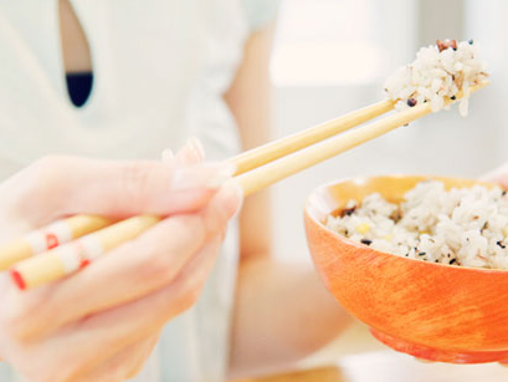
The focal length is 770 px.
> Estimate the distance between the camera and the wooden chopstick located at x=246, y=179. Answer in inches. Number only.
12.2
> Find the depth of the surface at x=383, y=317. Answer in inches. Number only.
13.0
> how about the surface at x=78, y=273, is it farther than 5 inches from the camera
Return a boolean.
True
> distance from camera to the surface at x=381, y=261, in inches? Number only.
12.6
